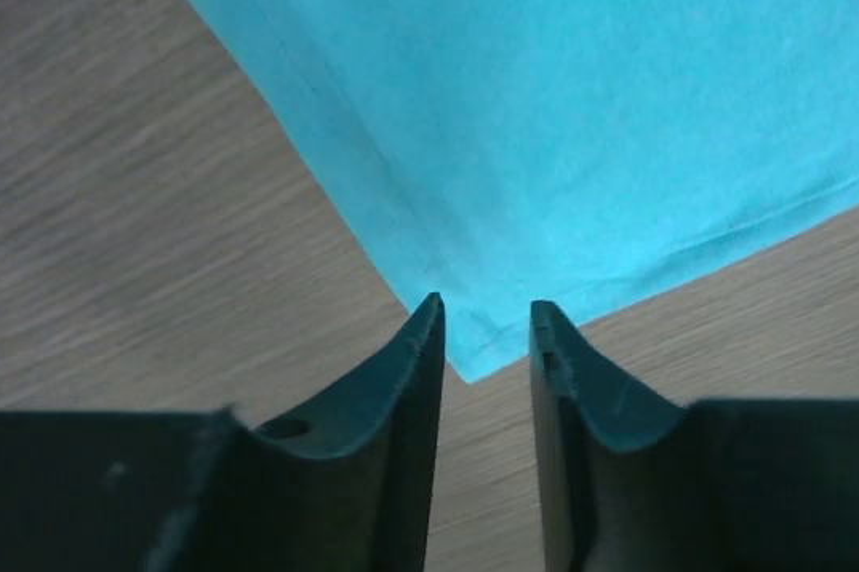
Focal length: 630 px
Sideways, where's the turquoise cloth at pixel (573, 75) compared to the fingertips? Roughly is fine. Right 2cm.
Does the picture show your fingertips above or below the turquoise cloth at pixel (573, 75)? Below.
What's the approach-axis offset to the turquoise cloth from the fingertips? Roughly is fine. 4cm.
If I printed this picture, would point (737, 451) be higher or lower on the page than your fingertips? Lower.
